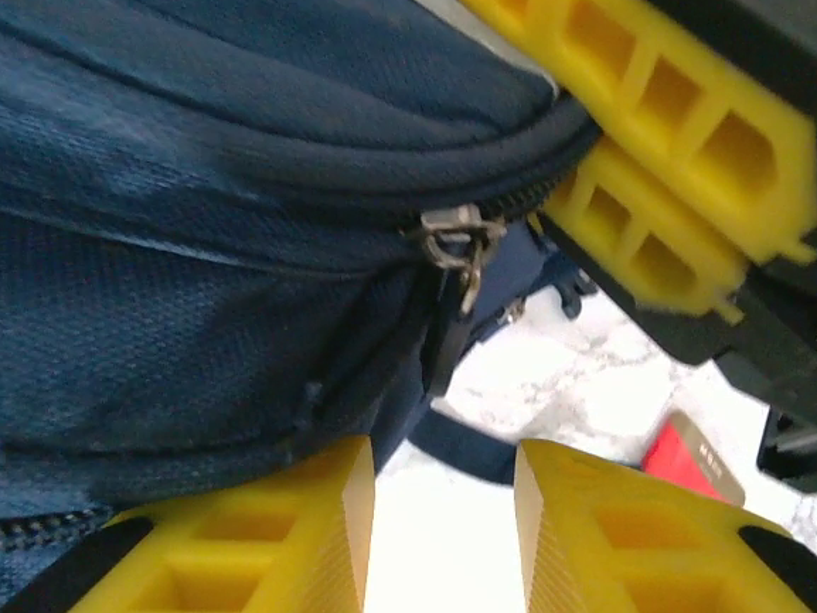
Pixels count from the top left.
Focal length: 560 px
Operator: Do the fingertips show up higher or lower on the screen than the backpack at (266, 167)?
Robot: lower
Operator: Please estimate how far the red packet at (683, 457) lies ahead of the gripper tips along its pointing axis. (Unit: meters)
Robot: 0.176 m
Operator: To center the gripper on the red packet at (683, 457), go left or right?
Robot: right
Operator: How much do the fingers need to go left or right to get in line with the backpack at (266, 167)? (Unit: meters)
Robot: left by 0.019 m
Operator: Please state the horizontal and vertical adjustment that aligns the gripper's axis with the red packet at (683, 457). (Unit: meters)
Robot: right by 0.143 m, then down by 0.179 m
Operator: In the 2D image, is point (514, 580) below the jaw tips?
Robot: yes
